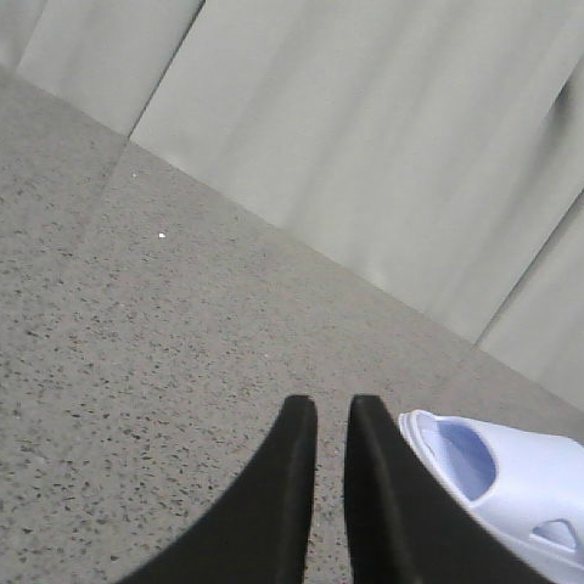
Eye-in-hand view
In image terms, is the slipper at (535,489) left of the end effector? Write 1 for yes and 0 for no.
0
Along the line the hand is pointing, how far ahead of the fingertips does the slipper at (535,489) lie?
6.1 inches.
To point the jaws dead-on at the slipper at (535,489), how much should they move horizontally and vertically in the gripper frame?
Right 4.2 inches; down 5.8 inches.
